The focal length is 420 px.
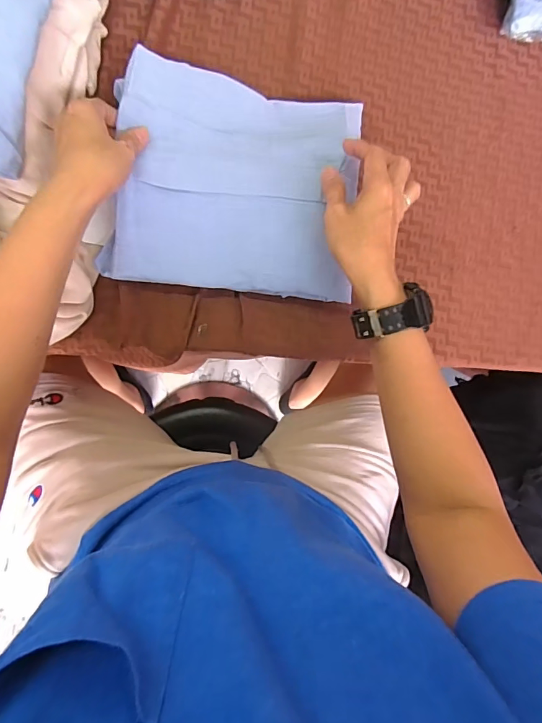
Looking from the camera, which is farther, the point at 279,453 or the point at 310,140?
the point at 279,453

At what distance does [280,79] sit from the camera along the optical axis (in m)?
0.486

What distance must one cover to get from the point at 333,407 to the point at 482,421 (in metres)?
0.202

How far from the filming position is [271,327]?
0.471m

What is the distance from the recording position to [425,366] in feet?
1.146

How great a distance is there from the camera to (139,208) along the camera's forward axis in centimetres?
41.3

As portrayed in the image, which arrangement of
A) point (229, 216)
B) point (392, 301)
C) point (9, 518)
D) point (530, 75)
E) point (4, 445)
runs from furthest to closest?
1. point (530, 75)
2. point (9, 518)
3. point (229, 216)
4. point (392, 301)
5. point (4, 445)

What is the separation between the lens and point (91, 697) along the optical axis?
0.213 m

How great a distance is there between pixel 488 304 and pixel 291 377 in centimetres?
63.6

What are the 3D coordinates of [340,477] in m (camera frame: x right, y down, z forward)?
(0.090, 0.151, 0.543)

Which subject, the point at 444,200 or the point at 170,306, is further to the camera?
the point at 444,200

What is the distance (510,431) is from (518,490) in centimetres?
7.9

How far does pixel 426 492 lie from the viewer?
0.353 metres

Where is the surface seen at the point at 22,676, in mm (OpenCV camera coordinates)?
(-124, 158, 209)

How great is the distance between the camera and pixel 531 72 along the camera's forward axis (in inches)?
20.98

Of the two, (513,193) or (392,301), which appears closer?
(392,301)

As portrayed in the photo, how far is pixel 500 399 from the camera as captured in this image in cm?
57.8

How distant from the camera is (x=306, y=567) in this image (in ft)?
0.972

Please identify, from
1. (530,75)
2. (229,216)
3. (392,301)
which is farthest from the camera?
(530,75)

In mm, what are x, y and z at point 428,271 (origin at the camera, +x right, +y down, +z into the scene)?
(187, -108, 498)

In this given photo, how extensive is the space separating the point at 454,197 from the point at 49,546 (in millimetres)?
597

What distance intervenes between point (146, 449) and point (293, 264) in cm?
27.3

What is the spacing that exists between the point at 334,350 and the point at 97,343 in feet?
0.850
